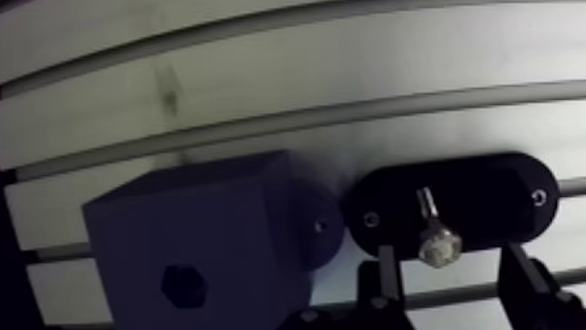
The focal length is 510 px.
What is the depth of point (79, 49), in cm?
22.5
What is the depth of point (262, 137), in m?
0.239
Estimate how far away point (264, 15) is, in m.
0.229
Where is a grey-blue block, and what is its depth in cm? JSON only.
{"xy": [229, 228], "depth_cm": 17.7}
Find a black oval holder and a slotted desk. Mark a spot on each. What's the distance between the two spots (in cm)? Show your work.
Black oval holder: pixel (492, 195), depth ≈ 23.1 cm
Slotted desk: pixel (465, 58), depth ≈ 22.8 cm
Offset across the image ≈ 6.6 cm
Depth offset = 23.1 - 22.8 = 0.3 cm
Total distance = sqrt(offset across the image^2 + depth offset^2) = sqrt(6.6^2 + 0.3^2) = 6.6 cm
